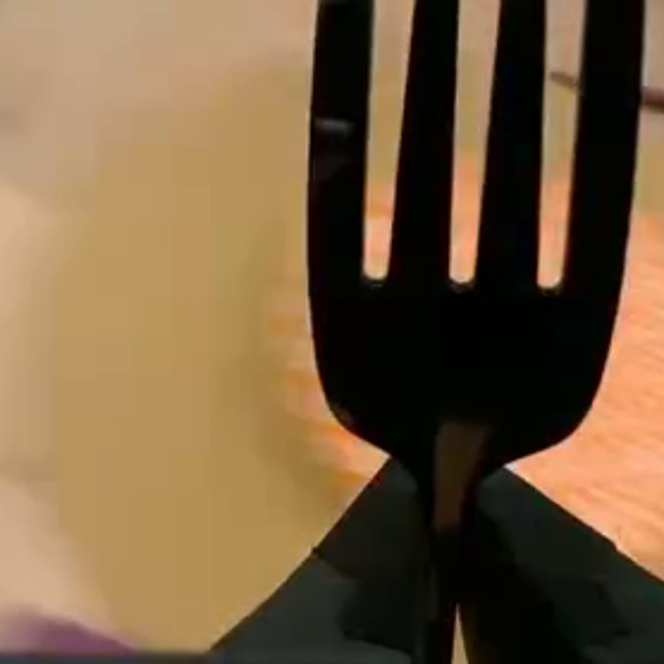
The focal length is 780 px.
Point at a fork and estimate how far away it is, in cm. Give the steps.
Pixel: (455, 364)
Edges: (313, 332), (609, 346)
Span in the image = √((609 − 313)² + (346 − 332)²) = 296 px
True span ≈ 3.8 cm
Distance = focal length × true span / span in the image = 780 × 3.8 / 296 = 10.0 cm
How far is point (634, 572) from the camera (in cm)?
6.9
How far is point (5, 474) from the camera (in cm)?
30.0
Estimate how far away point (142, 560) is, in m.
0.298
